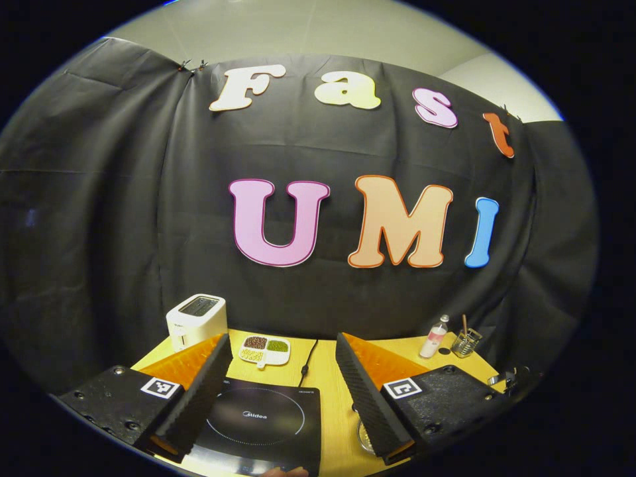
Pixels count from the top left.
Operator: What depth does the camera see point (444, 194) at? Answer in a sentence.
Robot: I'd estimate 57.8 cm.
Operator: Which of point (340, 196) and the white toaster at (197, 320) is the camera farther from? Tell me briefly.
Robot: Point (340, 196), by depth.
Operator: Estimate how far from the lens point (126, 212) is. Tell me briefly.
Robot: Maybe 45.9 cm.
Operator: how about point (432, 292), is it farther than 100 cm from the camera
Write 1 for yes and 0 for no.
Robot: 0
